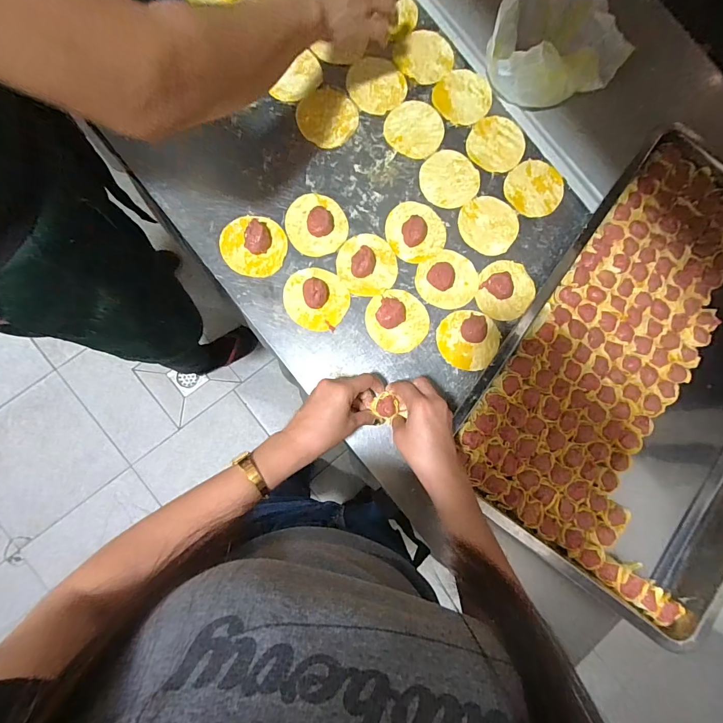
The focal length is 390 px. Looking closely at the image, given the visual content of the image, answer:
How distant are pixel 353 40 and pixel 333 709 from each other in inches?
24.25

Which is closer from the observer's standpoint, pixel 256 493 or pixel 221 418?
pixel 256 493

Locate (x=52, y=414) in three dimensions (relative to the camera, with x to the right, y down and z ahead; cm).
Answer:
(-95.8, 16.7, 120.6)

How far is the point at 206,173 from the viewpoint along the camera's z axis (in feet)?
1.72

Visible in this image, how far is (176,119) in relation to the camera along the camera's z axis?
0.34m

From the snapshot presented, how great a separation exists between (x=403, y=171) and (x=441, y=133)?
82 millimetres

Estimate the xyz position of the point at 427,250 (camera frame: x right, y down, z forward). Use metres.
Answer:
(0.092, -0.151, 0.540)

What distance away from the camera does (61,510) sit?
3.864 feet

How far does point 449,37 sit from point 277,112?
0.28 meters

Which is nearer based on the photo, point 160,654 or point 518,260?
point 160,654

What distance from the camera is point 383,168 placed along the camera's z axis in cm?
55.3

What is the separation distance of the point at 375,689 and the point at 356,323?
405 mm

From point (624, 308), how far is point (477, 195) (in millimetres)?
252

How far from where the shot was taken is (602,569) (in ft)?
1.50

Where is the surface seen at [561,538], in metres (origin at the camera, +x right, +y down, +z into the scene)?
(0.245, 0.217, 0.461)

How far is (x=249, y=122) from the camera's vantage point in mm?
541

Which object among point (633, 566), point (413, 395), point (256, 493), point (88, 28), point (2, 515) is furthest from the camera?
point (2, 515)

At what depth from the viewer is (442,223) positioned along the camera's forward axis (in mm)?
548

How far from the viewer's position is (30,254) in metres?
0.43

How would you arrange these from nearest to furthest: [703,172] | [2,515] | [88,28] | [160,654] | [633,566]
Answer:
1. [160,654]
2. [88,28]
3. [633,566]
4. [703,172]
5. [2,515]

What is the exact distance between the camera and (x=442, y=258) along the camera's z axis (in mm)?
540

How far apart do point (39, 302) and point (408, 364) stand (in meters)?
0.47

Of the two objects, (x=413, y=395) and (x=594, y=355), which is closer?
(x=413, y=395)
